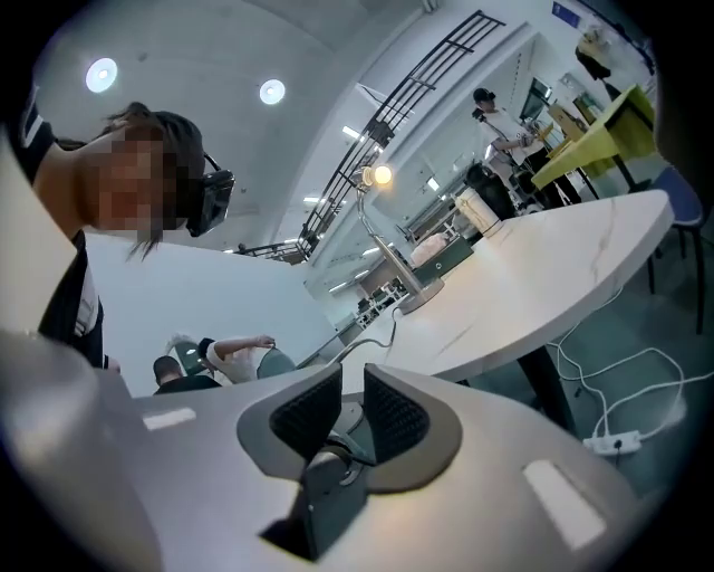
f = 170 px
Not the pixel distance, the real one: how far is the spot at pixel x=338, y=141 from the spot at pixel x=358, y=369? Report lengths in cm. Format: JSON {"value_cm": 602}
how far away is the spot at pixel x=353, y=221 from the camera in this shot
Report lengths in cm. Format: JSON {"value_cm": 351}
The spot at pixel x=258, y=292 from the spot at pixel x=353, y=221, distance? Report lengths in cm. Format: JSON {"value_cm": 243}
